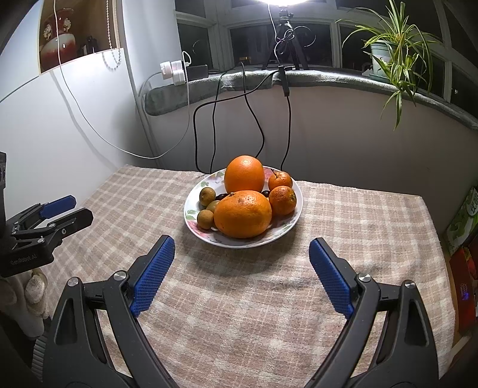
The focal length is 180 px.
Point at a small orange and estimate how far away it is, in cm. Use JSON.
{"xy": [283, 198], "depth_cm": 23.2}
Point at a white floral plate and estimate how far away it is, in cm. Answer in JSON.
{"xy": [281, 225], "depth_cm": 23.3}
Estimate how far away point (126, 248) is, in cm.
25.5
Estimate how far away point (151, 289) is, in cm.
7.4
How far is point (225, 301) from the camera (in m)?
0.181
